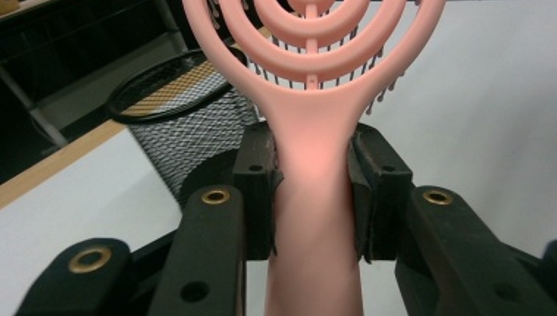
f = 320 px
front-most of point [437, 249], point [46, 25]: Point [437, 249]
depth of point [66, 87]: 148 centimeters
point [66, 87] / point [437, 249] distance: 177 centimeters
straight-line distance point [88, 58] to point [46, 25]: 19 centimeters
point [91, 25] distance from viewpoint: 150 centimeters
